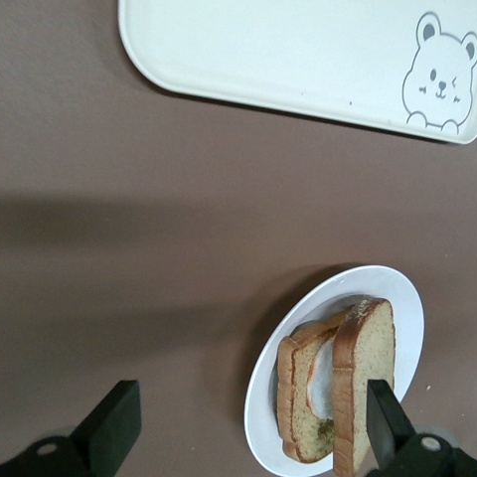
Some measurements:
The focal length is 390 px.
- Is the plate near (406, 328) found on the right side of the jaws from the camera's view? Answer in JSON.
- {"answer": true}
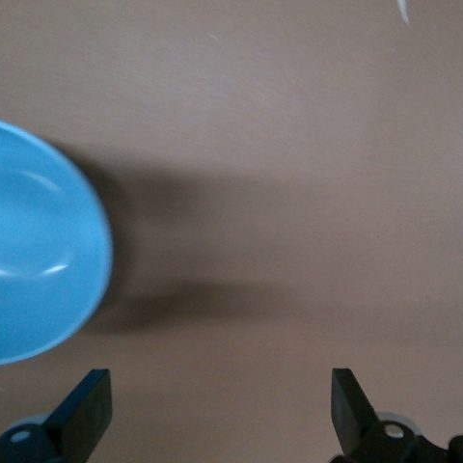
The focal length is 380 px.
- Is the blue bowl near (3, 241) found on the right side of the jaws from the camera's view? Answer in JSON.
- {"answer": false}
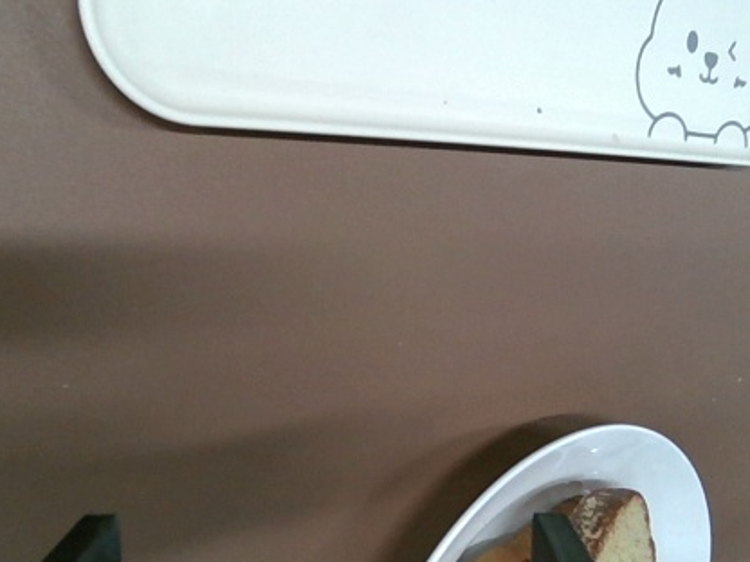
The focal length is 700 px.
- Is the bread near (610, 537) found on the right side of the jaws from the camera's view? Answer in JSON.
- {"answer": true}
